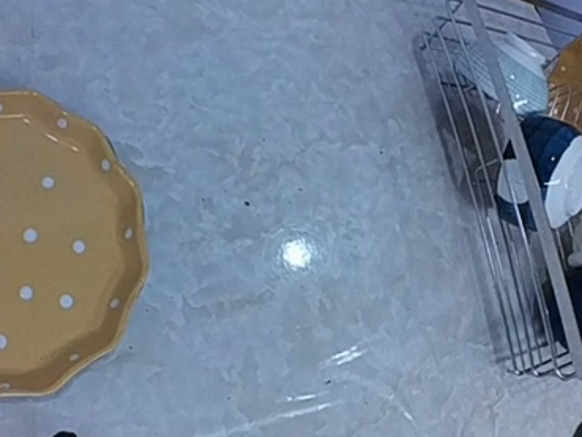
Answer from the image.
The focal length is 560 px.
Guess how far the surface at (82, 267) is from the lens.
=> It's about 33.0cm away.
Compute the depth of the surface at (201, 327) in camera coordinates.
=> Maybe 38.1cm.
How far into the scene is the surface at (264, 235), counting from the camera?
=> Roughly 42.7cm from the viewpoint.
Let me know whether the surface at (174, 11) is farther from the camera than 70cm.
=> no
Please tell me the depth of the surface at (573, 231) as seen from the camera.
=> Close to 54.8cm.
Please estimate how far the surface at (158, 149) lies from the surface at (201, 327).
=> About 13.4cm.
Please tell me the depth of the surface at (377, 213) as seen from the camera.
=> Close to 48.6cm.
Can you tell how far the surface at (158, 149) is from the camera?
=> Somewhere near 40.5cm.
